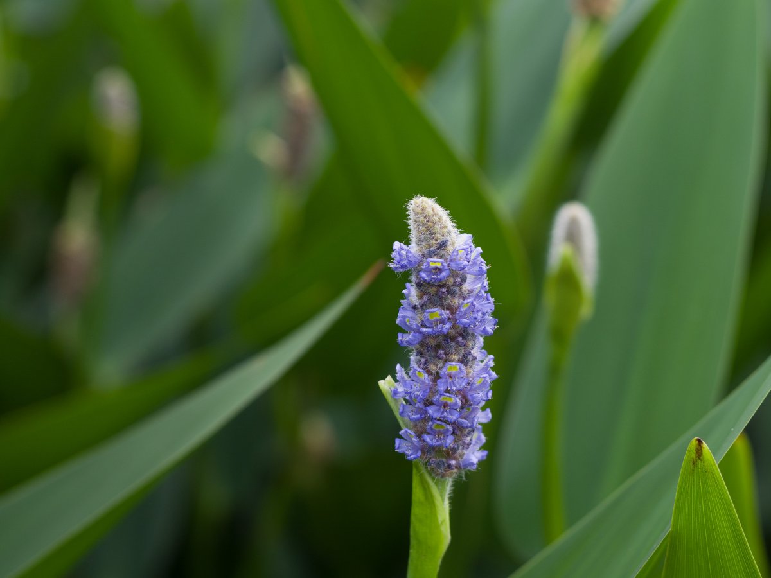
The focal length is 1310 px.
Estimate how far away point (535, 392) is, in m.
0.511
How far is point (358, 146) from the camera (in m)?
0.509
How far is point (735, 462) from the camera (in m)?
0.411
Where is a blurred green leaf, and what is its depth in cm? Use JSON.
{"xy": [178, 261], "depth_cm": 71.8}
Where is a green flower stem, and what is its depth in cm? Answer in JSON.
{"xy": [559, 342], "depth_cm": 43.7}
